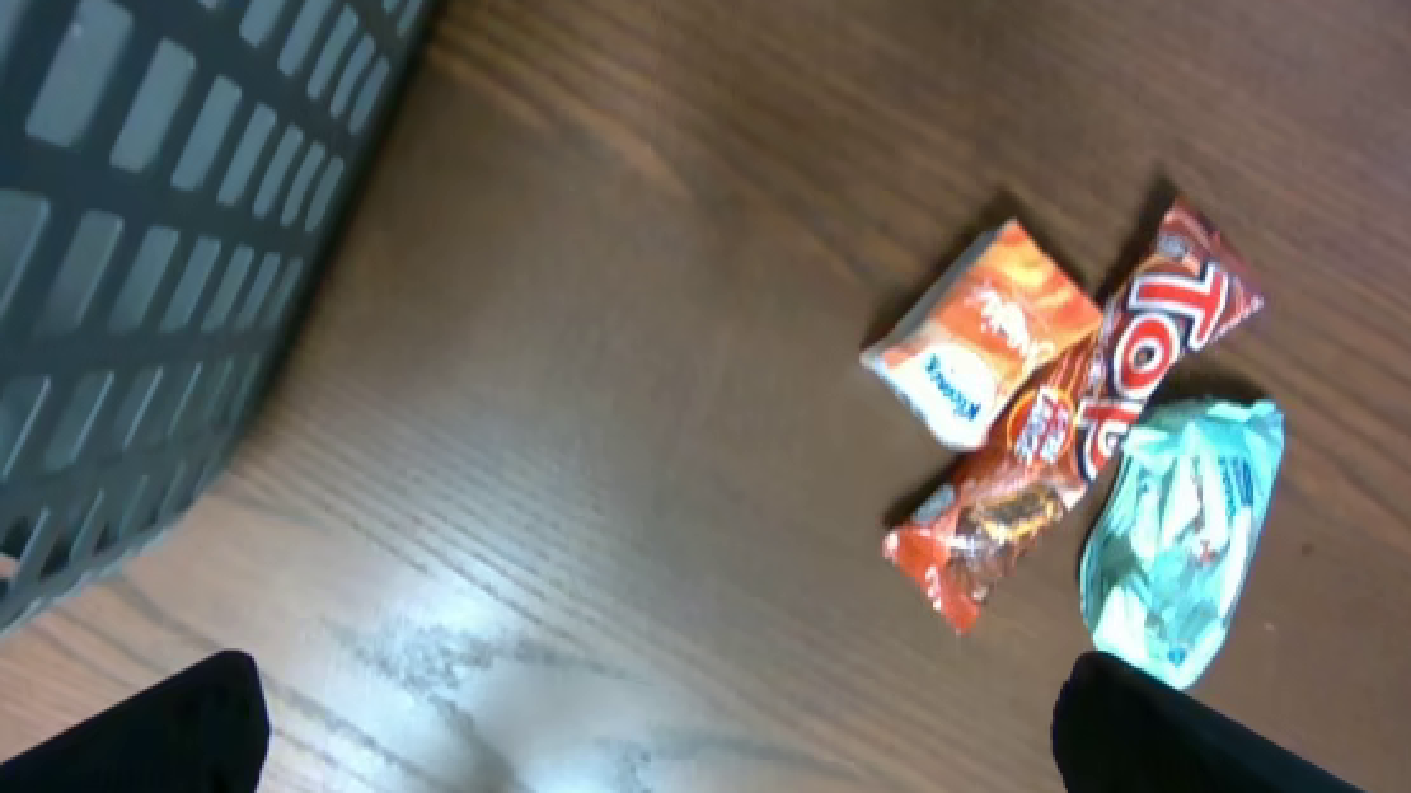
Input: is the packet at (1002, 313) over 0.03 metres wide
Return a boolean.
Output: True
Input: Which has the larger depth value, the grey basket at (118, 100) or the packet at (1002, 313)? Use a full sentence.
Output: Between the packet at (1002, 313) and the grey basket at (118, 100), the one that lies farther from the camera is the packet.
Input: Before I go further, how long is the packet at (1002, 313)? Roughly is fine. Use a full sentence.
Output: The estimated length of the packet at (1002, 313) is 0.07 metres.
